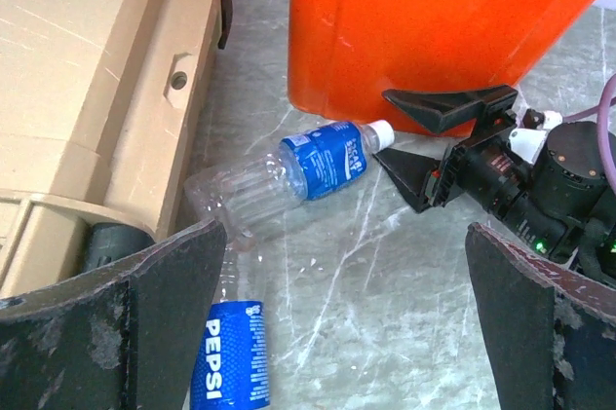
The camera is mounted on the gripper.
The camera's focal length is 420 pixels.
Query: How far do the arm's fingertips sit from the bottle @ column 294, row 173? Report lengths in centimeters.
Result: approx 24.8 cm
